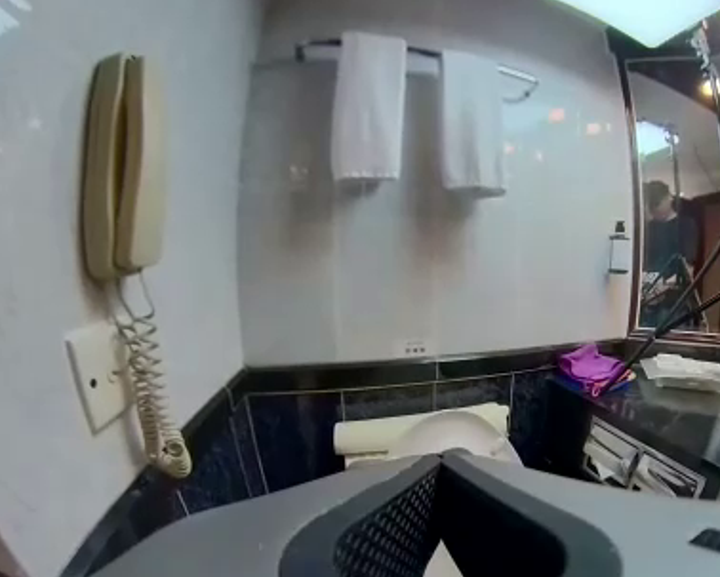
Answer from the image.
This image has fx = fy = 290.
Seen from the camera, which is farther off, the spot at 547,400 or the seat at pixel 456,433? Answer in JSON.
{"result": "spot at 547,400"}
I'm trying to figure out how much farther back the spot at 644,132 is than the spot at 501,124. Any idea in millimeters? Answer in JSON.
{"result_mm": 118}
dist the seat at pixel 456,433 to the spot at 661,397 in millimeters? Answer in JSON.
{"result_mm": 565}
How far away from the viewer does the spot at 484,50 sit in millimeters? Answer in JSON.
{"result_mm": 631}
How far does the spot at 351,248 lie from the point of view of this shot in millimeters? Answer in JSON.
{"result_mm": 653}
